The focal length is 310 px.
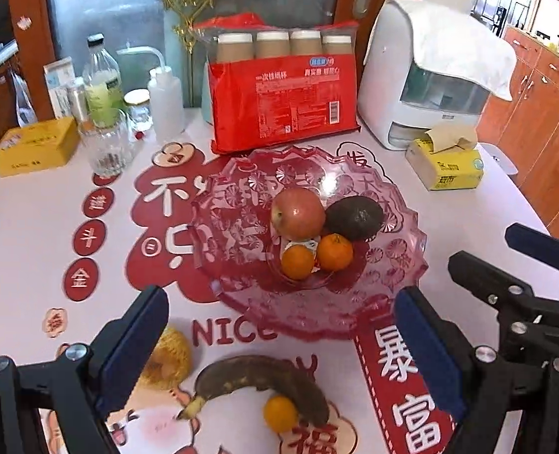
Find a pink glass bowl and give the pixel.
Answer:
(399,268)

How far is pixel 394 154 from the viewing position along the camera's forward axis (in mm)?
562

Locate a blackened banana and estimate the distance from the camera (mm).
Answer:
(260, 377), 264 mm

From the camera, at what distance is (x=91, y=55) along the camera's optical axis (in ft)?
1.30

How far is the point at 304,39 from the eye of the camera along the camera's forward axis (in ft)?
1.45

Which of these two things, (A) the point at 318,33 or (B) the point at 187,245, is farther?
(A) the point at 318,33

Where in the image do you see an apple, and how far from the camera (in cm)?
[297, 213], 36.5 cm

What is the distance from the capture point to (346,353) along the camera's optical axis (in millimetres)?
313

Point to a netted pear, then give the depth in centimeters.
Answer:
(173,355), 24.6 centimeters

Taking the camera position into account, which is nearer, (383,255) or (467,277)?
(467,277)

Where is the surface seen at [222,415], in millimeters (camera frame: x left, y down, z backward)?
(55, 187, -258)

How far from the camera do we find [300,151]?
420 mm

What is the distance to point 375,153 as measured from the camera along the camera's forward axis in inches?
21.96

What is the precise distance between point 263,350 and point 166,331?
0.11 meters

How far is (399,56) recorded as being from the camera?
1.386 feet

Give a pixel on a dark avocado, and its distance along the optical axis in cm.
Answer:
[354,218], 36.0 cm

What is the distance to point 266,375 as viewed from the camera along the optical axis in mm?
265

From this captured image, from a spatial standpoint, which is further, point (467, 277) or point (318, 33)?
point (318, 33)

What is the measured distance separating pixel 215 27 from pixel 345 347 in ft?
1.56

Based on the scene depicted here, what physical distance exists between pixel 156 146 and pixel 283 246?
30.0 cm

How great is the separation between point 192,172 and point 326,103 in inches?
10.33

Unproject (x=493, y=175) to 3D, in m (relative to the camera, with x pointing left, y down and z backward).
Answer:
(-0.491, -0.110, -0.570)
